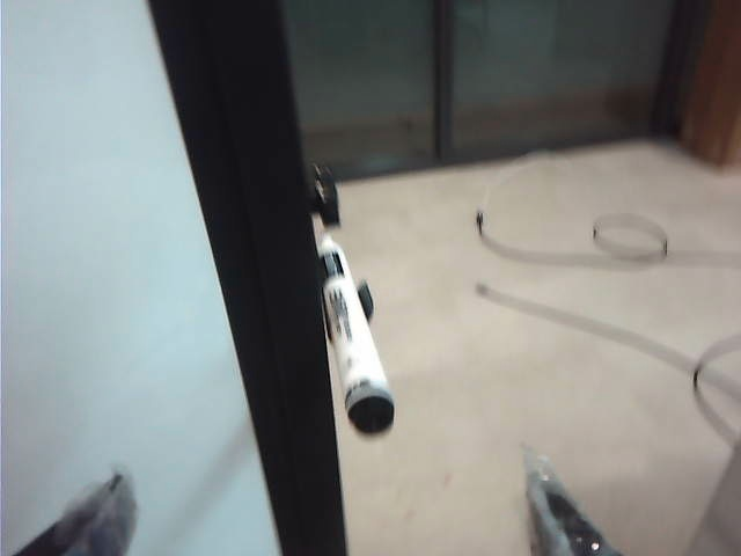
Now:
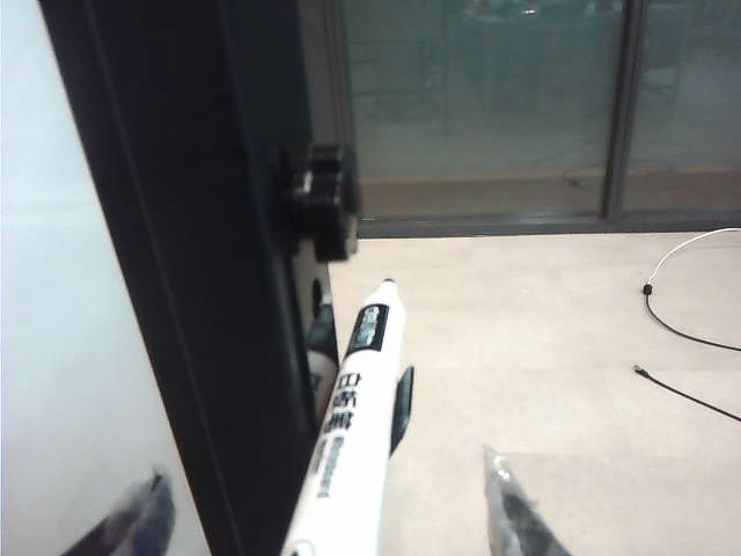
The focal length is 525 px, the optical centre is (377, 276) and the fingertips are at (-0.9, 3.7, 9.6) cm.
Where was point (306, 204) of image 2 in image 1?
[322, 198]
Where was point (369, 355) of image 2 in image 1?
[340, 279]
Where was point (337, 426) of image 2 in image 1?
[341, 316]
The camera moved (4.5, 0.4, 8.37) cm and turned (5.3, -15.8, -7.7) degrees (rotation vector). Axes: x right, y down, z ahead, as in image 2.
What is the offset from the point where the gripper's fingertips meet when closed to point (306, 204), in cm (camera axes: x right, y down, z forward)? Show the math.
In image 1: (322, 198)
Lens distortion: small
Without the rotation = (322, 198) rotated by (-5.3, 15.8, 7.7) degrees = (475, 250)
Shift in x = 475 - 306 = 169 px
Pixels from centre = 475 - 377 = 98 px
Depth = (focal length * move right - pixels from centre * move ahead) / shift = (525 * 4.5 - 98 * 8.37) / 169 = (2362.5 - 820.26) / 169 = 1542.24 / 169 = 9.1 cm
Right of the camera = (x - centre x) * depth / focal length = (306 - 377) * 9.1 / 525 = -1.2 cm
Down from the camera = (y - centre y) * depth / focal length = (204 - 276) * 9.1 / 525 = -1.2 cm
From the fingertips = (right, down, depth) - fingertips = (-1.2, -1.2, 9.1) - (-0.9, 3.7, 9.6) = (-0.3, -4.9, -0.5) cm
Would the fingertips close on that exact spot? no
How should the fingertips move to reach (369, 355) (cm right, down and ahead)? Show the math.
In image 1: (340, 279)
Lens distortion: small
Without the rotation = (340, 279) rotated by (-5.3, 15.8, 7.7) degrees = (483, 333)
Shift in x = 483 - 369 = 114 px
Pixels from centre = 483 - 377 = 106 px
Depth = (focal length * move right - pixels from centre * move ahead) / shift = (525 * 4.5 - 106 * 8.37) / 114 = (2362.5 - 887.22) / 114 = 1475.28 / 114 = 12.9 cm
Right of the camera = (x - centre x) * depth / focal length = (369 - 377) * 12.9 / 525 = -0.2 cm
Down from the camera = (y - centre y) * depth / focal length = (355 - 276) * 12.9 / 525 = 1.9 cm
From the fingertips = (right, down, depth) - fingertips = (-0.2, 1.9, 12.9) - (-0.9, 3.7, 9.6) = (0.7, -1.8, 3.3) cm
Would the fingertips close on that exact spot? no
